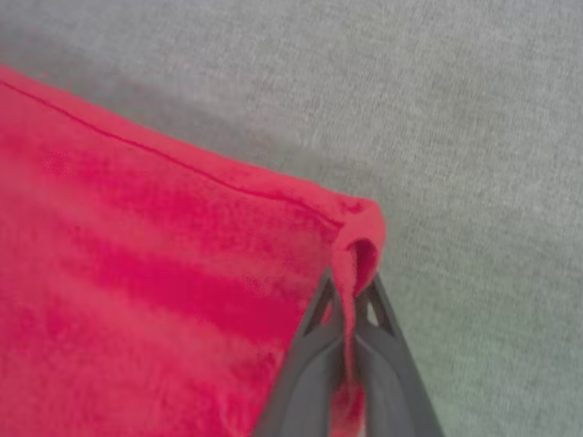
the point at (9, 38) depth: 19.5cm.
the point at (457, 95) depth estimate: 16.2cm.
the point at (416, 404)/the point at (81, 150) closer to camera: The point at (416, 404).
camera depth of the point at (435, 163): 15.6cm.
